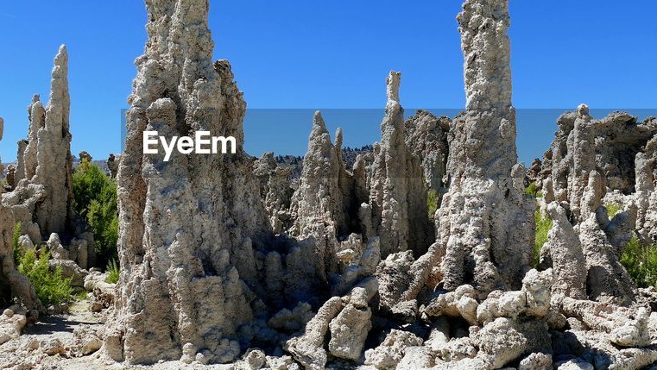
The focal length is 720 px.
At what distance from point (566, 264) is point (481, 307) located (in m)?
2.47

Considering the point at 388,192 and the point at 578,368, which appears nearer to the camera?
the point at 578,368

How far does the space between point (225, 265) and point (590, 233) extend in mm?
5962

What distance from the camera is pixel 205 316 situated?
1001 cm

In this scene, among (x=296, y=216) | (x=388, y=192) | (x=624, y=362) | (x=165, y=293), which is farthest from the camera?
(x=296, y=216)

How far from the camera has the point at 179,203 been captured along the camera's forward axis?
406 inches

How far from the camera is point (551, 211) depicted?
38.2ft

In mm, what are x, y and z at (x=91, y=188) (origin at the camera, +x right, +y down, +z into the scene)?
(-7676, 115, 22902)

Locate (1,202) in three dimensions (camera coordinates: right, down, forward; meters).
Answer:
(-6.04, 0.32, 13.01)

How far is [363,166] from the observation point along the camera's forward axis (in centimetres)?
2034

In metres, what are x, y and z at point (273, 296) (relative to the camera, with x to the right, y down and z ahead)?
(-0.87, 1.74, 11.36)

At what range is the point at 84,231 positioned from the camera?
65.7ft

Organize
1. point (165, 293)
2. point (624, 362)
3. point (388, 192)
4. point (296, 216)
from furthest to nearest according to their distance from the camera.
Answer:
point (296, 216)
point (388, 192)
point (165, 293)
point (624, 362)

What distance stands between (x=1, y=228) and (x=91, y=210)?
7.69m

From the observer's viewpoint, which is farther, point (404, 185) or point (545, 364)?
point (404, 185)

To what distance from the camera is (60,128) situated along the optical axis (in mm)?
20333

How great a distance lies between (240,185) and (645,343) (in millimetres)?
6098

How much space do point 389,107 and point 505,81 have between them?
16.3 feet

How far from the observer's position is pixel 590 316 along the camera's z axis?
33.8ft

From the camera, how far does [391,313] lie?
11250 millimetres

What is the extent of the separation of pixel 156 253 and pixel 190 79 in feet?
8.77

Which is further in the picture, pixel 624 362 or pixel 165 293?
pixel 165 293

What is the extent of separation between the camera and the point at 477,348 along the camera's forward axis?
9.24 metres
